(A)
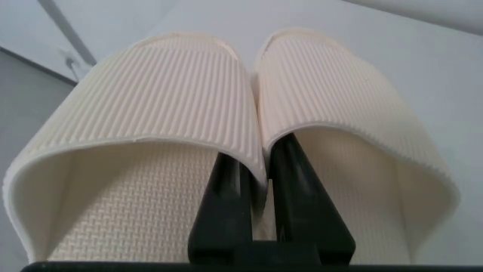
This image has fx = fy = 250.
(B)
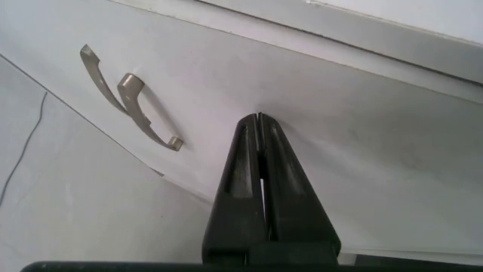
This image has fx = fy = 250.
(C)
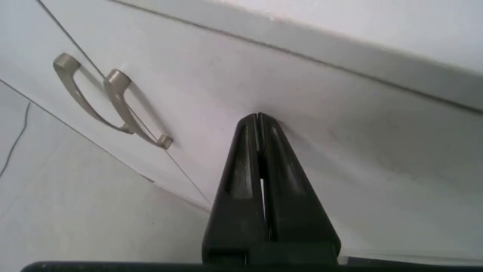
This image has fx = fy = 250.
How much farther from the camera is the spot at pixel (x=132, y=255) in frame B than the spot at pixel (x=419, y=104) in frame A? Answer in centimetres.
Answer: 53.3 cm
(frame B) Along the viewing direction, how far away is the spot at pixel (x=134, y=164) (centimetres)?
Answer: 89.2 cm
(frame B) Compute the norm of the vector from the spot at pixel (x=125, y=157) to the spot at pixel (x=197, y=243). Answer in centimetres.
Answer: 40.5 cm
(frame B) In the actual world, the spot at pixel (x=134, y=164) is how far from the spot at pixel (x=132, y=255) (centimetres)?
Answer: 30.3 cm
